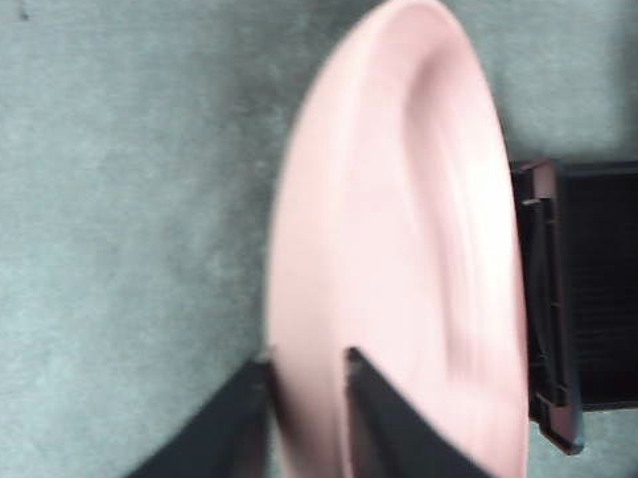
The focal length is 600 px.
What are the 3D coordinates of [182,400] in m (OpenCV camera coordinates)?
(-0.064, 0.076, 0.281)

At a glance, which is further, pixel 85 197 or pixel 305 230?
pixel 85 197

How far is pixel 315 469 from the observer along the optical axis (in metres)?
0.110

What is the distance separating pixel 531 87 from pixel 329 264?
22.3 centimetres

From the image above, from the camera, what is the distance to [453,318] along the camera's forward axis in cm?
25.0

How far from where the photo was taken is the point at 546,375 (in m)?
0.241

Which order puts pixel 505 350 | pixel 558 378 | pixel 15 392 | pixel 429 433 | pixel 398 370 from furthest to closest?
pixel 15 392 → pixel 505 350 → pixel 558 378 → pixel 398 370 → pixel 429 433

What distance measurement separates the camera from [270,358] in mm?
117

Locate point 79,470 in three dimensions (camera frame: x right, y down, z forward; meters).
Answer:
(-0.110, 0.107, 0.278)

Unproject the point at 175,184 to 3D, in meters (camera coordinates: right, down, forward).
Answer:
(-0.068, -0.026, 0.283)

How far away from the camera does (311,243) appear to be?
4.45 inches

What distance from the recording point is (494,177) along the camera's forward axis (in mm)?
251

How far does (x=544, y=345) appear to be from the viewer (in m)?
0.235

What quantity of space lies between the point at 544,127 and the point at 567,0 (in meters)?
0.064

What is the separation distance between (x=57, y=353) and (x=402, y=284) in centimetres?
17.0

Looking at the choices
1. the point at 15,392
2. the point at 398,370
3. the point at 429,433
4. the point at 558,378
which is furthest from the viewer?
the point at 15,392

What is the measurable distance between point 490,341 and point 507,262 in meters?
0.034

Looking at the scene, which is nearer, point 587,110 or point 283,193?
point 283,193

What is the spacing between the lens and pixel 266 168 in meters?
0.285

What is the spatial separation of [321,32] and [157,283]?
14.4 centimetres

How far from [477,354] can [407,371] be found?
57mm

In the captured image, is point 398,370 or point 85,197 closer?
point 398,370

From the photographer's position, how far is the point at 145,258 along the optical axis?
0.925 ft
